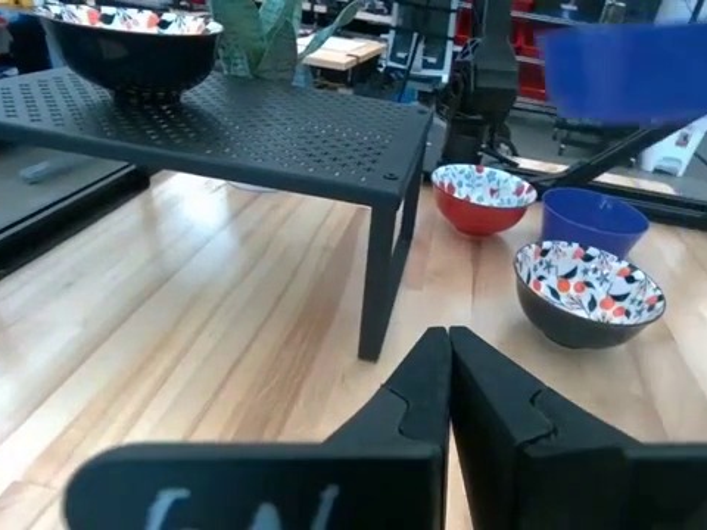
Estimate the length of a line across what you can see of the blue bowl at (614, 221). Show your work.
Actual span ~ 11.0 cm
Opposite edges: (543, 209), (642, 232)
Span in the image = sqrt((642 - 543)**2 + (232 - 209)**2) = 102 px
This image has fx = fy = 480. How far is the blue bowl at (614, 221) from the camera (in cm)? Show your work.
Depth = focal length * actual span / span in the image = 480 * 11.0 / 102 = 51.8 cm
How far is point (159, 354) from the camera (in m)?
0.326
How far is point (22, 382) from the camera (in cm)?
29.0
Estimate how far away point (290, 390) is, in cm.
31.4
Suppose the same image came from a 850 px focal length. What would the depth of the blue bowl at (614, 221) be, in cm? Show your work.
Depth = focal length * actual span / span in the image = 850 * 11.0 / 102 = 91.7 cm
